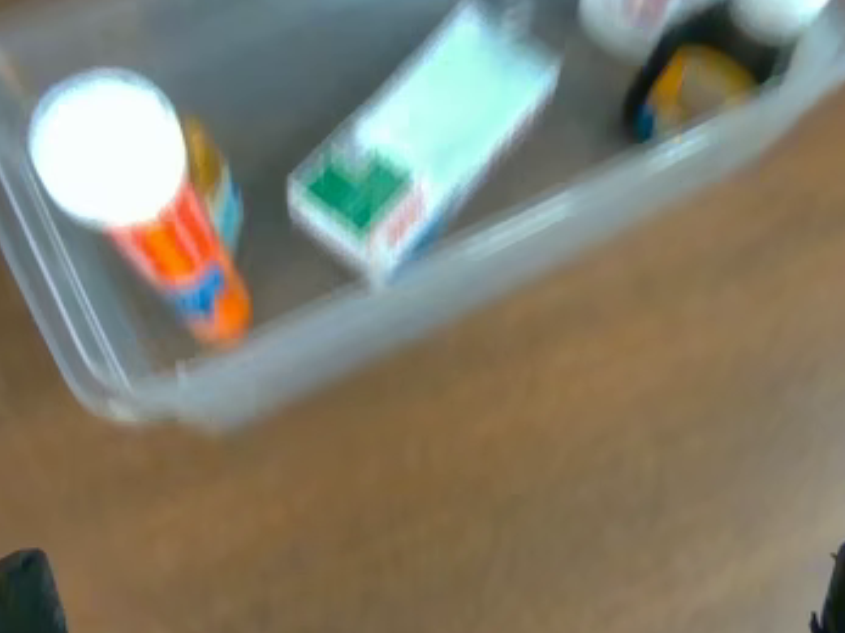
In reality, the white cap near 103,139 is 3.5cm wide.
